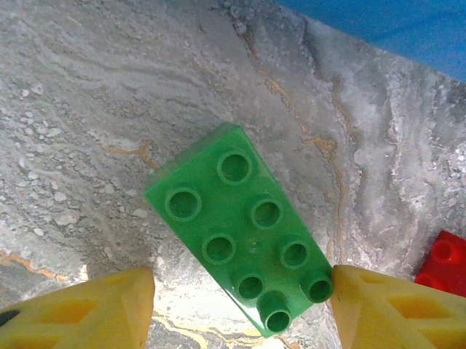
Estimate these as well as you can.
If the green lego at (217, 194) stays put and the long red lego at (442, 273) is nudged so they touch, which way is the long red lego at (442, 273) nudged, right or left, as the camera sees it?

left

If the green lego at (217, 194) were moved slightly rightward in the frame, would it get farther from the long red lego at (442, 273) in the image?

no

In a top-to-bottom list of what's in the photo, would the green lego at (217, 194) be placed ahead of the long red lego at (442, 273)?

yes

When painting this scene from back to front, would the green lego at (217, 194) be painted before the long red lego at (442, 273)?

no

